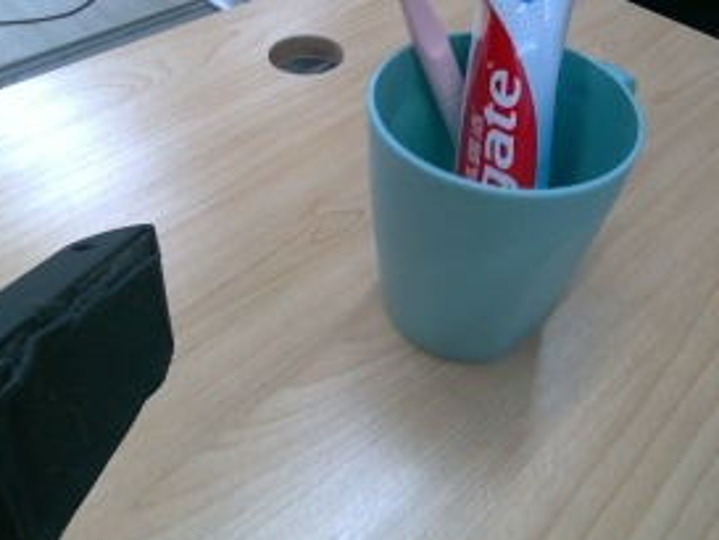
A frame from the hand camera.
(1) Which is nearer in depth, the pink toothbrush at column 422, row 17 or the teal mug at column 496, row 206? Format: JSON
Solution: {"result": "teal mug"}
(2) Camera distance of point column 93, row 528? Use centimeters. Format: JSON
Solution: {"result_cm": 19.4}
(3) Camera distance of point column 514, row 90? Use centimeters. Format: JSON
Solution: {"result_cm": 16.8}
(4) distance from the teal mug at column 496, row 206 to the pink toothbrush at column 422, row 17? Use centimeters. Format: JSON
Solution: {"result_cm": 7.7}
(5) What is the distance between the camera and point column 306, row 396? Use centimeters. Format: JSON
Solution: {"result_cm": 22.2}
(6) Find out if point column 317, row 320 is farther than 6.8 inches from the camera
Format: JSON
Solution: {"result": true}
